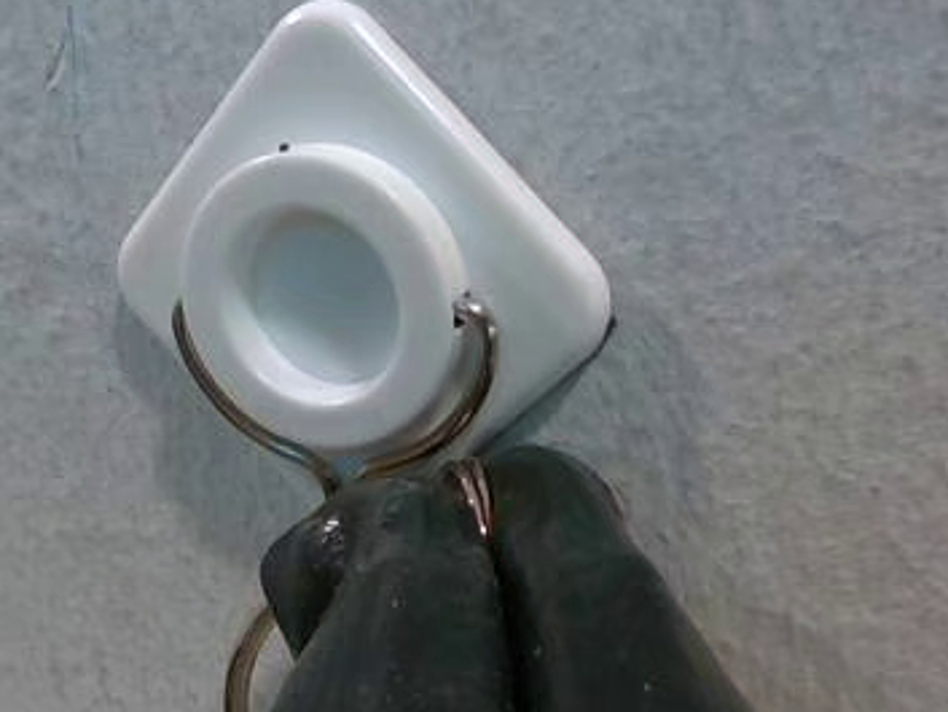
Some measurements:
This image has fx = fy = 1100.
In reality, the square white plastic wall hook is 0.040 m wide.
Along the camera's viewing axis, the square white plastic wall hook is 0.097 m out.
